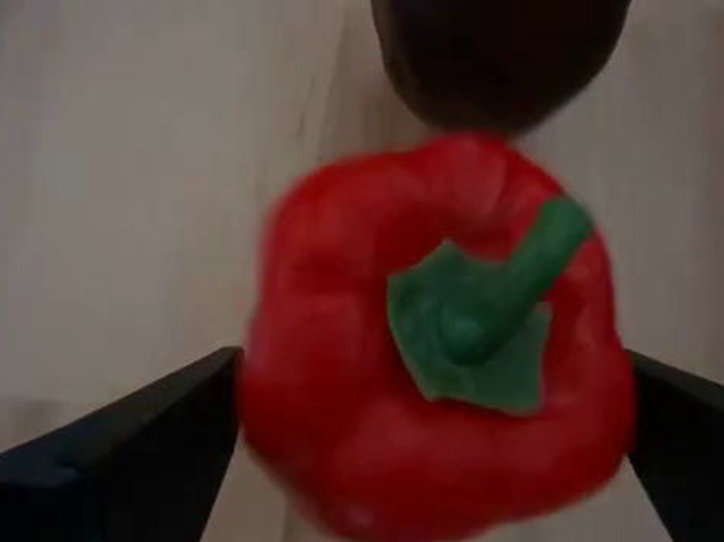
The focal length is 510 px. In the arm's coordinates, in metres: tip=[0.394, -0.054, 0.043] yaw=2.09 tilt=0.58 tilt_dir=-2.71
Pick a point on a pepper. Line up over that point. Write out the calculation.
Pepper: at (432, 338)
Where the gripper would land: (435, 376)
Gap right in the picture ≈ -0.005 m
Gap up in the picture ≈ 0.003 m
Picture right, in the arm's axes = (cos(yaw), sin(yaw)) = (cos(2.09), sin(2.09)) = (-0.496, 0.868)
Picture up, in the arm's axes = (-sin(yaw), cos(yaw)) = (-0.868, -0.496)
Move = gap right × picture right + gap up × picture up = -0.005 × (-0.496, 0.868) + 0.003 × (-0.868, -0.496) = (0.000, -0.006) m
New position = tip + move = (0.394, -0.054) + (0.000, -0.006) = (0.394, -0.060) m
Distance to move = √(0.000² + (-0.006)²) = 0.006 m
Lined up before the move (within 0.02 m)? 0.006 < 0.02, so yes
